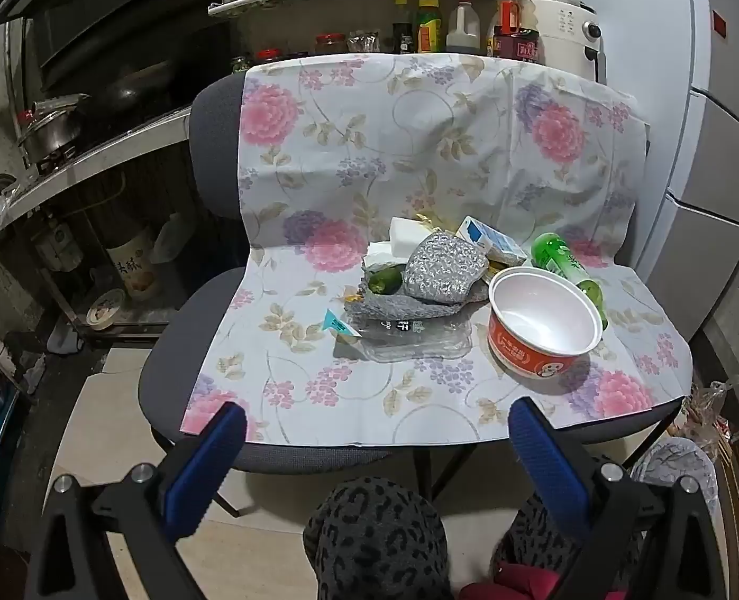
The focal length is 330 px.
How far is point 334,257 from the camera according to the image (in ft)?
1.843

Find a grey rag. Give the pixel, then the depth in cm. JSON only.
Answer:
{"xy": [404, 307], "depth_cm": 38.7}

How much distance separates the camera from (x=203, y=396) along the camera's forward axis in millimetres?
349

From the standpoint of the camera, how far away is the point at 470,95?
42.7 cm

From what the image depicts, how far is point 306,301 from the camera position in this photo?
48.5cm

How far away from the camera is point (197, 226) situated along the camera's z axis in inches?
39.45

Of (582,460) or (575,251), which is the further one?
(575,251)

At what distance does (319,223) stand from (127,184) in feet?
3.335

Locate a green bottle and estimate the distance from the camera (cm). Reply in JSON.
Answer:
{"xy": [562, 262], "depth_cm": 43.7}

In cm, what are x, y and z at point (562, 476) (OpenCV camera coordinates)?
(5.0, 4.6, 6.5)

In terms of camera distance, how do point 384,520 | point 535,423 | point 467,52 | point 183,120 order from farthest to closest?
point 467,52 > point 183,120 > point 384,520 > point 535,423

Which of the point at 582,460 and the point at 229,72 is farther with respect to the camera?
the point at 229,72

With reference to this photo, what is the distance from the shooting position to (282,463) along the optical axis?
301mm

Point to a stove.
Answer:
(88,123)

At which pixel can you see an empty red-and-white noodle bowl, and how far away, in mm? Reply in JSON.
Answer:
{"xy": [542, 323], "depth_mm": 395}

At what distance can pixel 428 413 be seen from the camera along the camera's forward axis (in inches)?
12.71

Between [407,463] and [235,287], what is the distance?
562mm

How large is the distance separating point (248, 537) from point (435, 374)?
652 mm

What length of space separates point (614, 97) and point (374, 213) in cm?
53.2

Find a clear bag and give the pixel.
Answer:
(679, 467)

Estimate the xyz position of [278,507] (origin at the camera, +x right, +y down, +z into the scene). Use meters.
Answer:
(-0.225, 0.501, 0.652)

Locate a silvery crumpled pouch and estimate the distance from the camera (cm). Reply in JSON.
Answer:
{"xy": [444, 270], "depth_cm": 41.8}

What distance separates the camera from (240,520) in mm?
620
